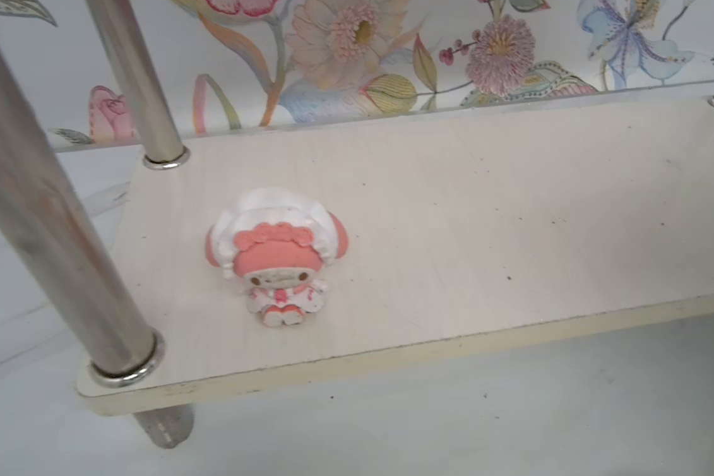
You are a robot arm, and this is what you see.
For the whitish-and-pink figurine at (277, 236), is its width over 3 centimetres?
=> Yes.
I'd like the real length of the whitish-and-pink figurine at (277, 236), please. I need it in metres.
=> 0.06 metres.
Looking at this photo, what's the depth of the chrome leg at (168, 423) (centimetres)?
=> 22 centimetres.
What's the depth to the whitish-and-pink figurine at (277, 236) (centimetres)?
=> 17 centimetres.
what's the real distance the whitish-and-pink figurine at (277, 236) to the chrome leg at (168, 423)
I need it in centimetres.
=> 12 centimetres.
